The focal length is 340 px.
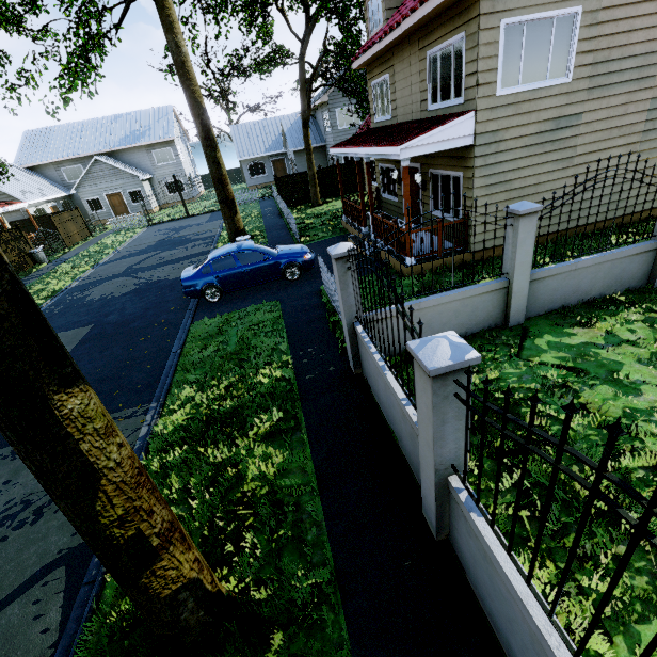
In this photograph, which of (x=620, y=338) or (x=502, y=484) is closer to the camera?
(x=502, y=484)

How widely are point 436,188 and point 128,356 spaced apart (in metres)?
10.5

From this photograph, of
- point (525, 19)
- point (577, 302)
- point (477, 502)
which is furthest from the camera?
point (525, 19)

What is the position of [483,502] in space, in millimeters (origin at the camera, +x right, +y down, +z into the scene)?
(1828, 2056, 3970)

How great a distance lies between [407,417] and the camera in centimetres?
407

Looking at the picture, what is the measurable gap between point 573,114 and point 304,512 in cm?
1116

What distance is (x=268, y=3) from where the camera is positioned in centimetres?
1631

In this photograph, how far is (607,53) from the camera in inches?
326

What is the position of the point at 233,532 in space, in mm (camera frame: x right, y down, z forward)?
(-1220, 2614, 4333)

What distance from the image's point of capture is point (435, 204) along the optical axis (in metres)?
11.4

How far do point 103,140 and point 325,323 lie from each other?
39.9 metres

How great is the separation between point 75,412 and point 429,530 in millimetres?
3725

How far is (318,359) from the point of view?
7.32 meters

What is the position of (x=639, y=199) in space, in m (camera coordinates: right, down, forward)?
(9.42, -3.89, 10.31)

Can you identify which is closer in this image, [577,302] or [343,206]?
[577,302]

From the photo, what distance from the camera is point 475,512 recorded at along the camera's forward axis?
287cm

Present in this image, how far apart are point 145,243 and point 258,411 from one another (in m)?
21.7

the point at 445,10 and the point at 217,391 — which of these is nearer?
the point at 217,391

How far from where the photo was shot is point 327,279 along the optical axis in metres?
8.98

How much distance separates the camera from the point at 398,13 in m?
10.5

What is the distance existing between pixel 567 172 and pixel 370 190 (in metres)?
5.72

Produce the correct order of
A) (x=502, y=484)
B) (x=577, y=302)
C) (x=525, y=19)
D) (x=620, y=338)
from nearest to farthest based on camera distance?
(x=502, y=484), (x=620, y=338), (x=577, y=302), (x=525, y=19)

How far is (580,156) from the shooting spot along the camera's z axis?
9.32m
